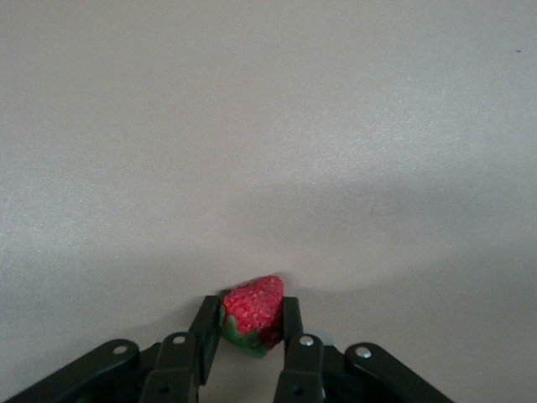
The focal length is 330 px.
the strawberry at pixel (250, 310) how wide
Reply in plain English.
About 1.1 inches across.
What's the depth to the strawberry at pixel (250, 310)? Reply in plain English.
About 5.4 inches from the camera.
